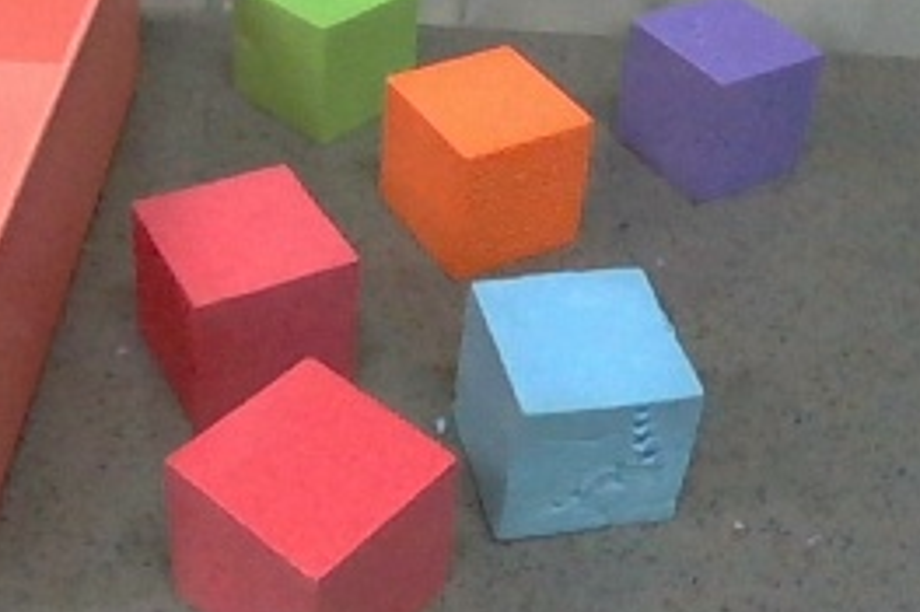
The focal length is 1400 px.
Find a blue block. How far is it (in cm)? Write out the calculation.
Location: (578, 400)
Edge pixels: (564, 275), (592, 525)
Span in pixels = sqrt((592 - 564)^2 + (525 - 275)^2) = 252 px
True span: about 8.0 cm
Distance = focal length * true span / span in pixels = 1400 * 8.0 / 252 = 44.4 cm
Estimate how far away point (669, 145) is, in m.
0.610
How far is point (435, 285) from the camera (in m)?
0.550
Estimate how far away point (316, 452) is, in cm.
39.2
